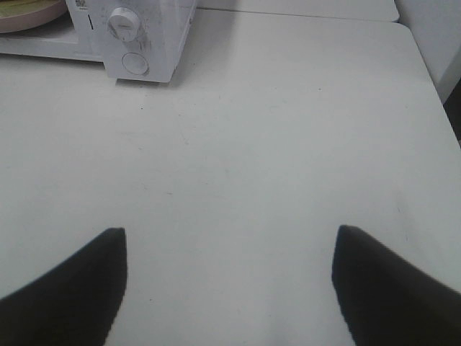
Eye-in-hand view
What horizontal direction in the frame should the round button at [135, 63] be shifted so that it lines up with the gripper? right
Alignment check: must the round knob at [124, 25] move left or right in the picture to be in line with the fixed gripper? right
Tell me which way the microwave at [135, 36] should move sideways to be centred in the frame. right
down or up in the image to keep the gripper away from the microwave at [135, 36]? down
